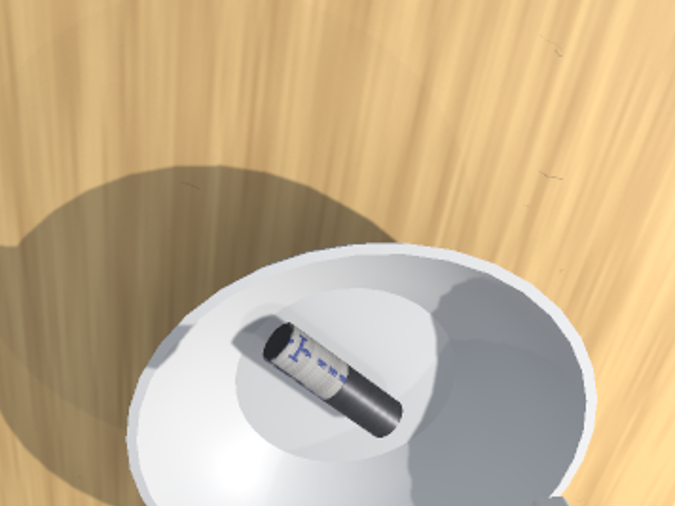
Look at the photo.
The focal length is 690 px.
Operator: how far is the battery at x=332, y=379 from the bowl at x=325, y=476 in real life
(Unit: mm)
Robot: 54 mm
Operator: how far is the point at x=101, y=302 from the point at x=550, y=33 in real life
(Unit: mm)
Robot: 148 mm
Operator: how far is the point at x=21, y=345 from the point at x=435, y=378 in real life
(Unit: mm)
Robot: 138 mm
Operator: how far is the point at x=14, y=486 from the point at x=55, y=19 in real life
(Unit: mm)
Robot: 170 mm
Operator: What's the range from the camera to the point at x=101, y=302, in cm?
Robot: 21.0 cm
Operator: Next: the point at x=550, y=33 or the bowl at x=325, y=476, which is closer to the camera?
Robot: the point at x=550, y=33
